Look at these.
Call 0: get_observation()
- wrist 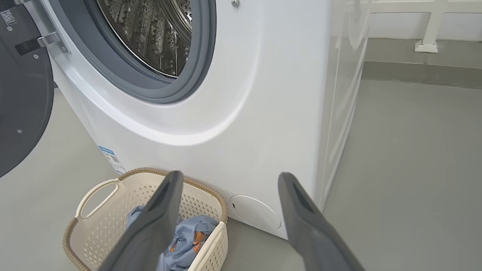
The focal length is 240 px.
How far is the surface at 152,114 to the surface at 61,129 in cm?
roughly 80.7 cm
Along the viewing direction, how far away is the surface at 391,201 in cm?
roughly 52.9 cm
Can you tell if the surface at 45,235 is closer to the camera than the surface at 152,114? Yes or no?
no
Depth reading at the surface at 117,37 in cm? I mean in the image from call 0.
roughly 46.7 cm
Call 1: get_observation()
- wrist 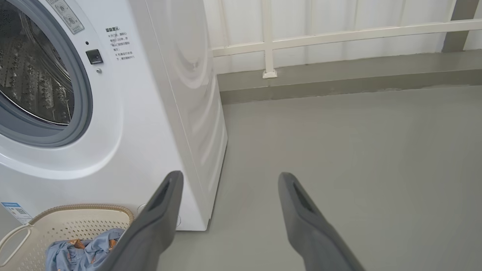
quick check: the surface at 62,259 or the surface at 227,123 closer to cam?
the surface at 62,259
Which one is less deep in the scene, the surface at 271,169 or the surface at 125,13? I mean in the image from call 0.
the surface at 271,169
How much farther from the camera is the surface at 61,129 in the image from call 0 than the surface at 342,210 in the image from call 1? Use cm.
37.8 cm
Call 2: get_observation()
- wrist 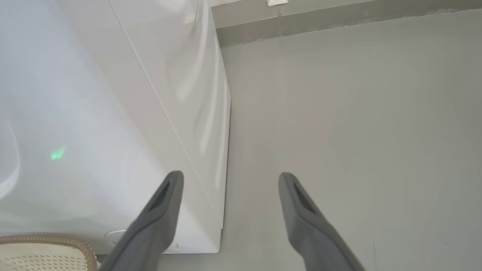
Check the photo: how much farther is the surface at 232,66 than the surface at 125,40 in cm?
roughly 63.3 cm
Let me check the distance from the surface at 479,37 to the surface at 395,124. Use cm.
roughly 44.1 cm
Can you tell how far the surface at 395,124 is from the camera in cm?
roughly 51.9 cm
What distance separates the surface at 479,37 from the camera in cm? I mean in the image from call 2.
roughly 67.8 cm
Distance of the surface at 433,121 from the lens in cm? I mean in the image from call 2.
roughly 50.5 cm
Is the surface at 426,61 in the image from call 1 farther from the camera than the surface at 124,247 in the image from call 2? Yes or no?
yes
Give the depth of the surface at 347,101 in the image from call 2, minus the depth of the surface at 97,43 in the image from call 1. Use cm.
23.8 cm
